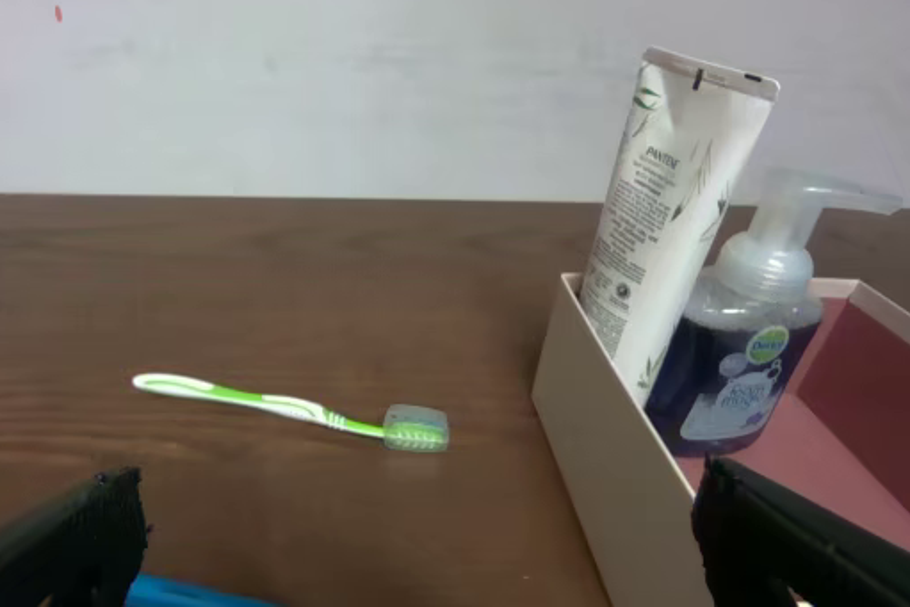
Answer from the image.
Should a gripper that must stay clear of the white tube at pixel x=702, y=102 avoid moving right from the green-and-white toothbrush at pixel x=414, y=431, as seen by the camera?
Yes.

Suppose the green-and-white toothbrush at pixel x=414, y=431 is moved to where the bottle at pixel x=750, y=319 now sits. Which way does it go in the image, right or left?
Right.

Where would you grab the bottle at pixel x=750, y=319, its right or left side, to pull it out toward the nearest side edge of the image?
Right.

